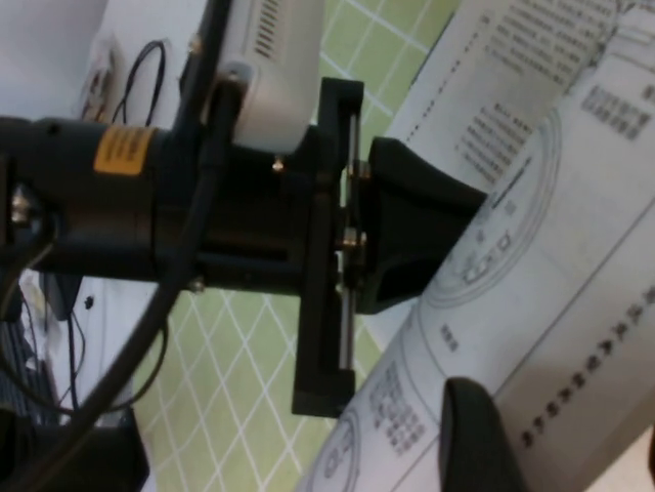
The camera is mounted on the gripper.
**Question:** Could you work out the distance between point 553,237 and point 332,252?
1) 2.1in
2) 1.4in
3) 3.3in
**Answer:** 3)

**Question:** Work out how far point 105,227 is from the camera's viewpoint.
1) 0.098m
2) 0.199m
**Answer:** 2)

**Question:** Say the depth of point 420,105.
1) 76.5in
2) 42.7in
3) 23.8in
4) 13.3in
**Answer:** 4)

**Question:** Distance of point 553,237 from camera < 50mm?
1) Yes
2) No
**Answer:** 2)

